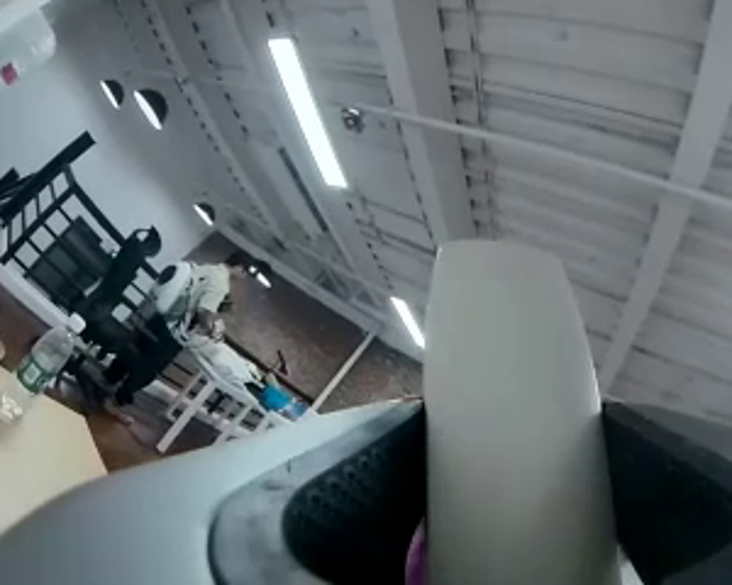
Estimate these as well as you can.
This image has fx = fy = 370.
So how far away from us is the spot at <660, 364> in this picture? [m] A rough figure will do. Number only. 2.6
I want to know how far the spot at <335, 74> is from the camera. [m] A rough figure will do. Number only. 2.8
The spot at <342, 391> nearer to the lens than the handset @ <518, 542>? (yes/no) No.
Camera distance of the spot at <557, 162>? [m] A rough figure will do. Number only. 1.9
